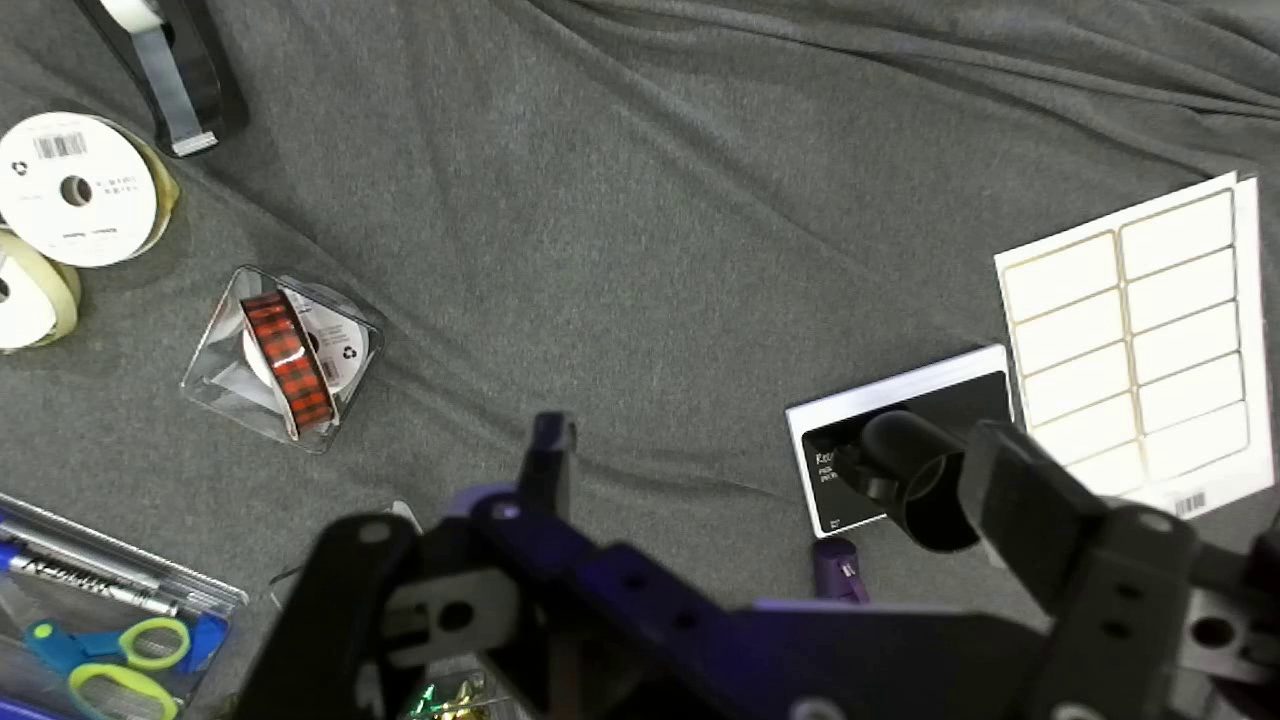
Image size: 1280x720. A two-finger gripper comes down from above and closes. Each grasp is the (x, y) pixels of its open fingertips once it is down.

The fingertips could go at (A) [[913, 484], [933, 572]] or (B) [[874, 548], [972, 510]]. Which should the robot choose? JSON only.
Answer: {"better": "B", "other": "slips"}

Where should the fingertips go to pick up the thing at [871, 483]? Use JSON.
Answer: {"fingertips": [[877, 530], [957, 516]]}

